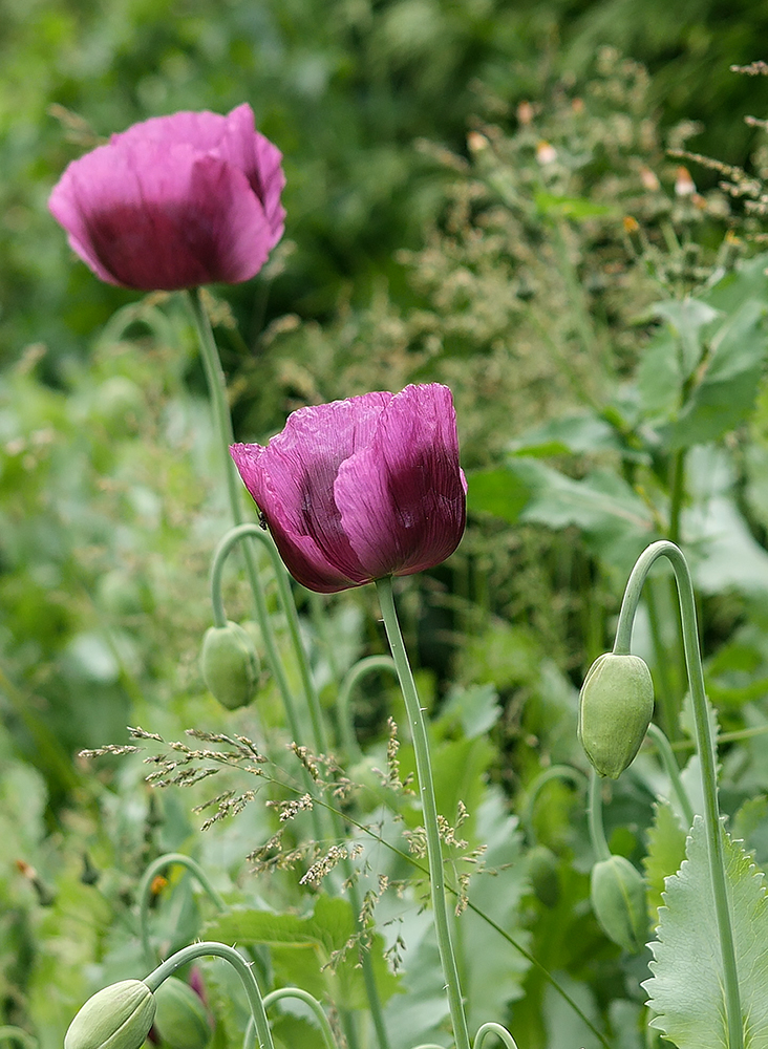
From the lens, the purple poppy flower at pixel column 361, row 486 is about 17.6 inches away.
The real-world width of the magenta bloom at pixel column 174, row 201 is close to 3.1 inches.
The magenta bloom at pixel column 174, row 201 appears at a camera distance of 22.7 inches.
